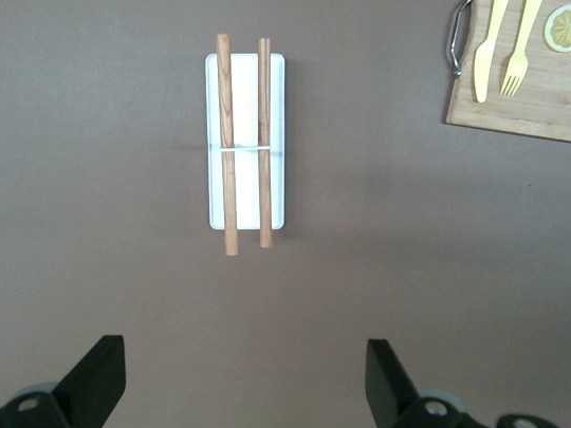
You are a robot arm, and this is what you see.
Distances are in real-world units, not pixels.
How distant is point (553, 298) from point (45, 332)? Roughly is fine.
78 cm
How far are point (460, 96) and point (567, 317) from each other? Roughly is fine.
39 cm
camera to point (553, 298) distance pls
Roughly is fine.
64 cm
